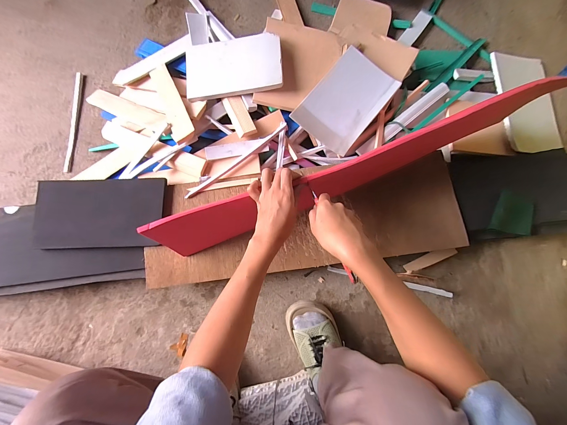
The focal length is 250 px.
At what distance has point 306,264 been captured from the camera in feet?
1.76

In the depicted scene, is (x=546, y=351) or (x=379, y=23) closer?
(x=546, y=351)

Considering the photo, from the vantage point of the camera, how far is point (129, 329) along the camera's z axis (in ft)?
1.89

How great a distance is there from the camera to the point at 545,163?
54.9 centimetres

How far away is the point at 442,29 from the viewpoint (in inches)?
27.96

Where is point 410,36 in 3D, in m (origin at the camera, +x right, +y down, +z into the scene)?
(0.353, -0.489, 0.684)

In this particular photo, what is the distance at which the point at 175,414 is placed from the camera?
226mm

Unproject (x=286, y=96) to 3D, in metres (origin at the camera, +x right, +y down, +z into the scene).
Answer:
(0.007, -0.270, 0.573)

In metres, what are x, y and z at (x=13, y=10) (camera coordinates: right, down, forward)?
(-0.823, -0.615, 0.752)

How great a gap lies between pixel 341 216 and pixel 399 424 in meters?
0.22

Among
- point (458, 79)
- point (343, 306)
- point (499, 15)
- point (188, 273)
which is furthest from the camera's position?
point (499, 15)

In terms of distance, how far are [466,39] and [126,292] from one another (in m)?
1.13

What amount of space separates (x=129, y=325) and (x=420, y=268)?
2.286ft

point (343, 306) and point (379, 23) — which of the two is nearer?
point (343, 306)

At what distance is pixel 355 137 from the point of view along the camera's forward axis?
1.837 feet

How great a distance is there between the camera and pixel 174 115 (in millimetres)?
568

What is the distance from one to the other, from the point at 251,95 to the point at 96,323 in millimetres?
648

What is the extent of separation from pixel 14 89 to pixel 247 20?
26.84 inches

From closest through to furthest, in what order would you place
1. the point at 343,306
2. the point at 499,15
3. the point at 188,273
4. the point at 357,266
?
the point at 357,266 < the point at 188,273 < the point at 343,306 < the point at 499,15

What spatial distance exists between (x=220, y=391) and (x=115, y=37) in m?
0.93

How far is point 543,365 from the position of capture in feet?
1.84

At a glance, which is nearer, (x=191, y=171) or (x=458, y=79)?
(x=191, y=171)

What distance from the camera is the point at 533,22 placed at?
72.9 cm
